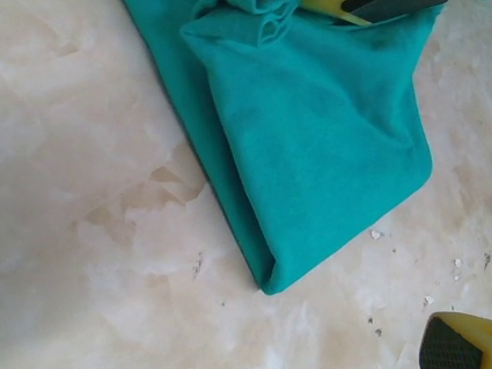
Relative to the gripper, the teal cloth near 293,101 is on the right.
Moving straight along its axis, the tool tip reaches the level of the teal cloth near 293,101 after 139 millimeters.
